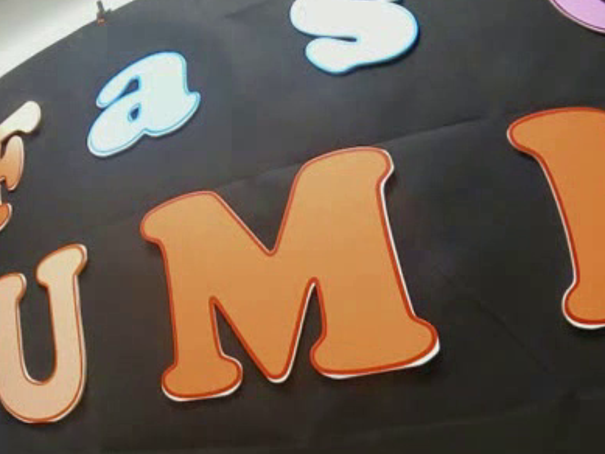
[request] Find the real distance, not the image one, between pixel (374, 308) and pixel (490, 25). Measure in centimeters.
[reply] 49.2 centimeters
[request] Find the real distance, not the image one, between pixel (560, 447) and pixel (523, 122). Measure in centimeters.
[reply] 41.7 centimeters
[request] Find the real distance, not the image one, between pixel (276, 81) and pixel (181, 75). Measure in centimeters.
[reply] 19.1 centimeters
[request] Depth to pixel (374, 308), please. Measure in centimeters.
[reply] 54.0 centimeters
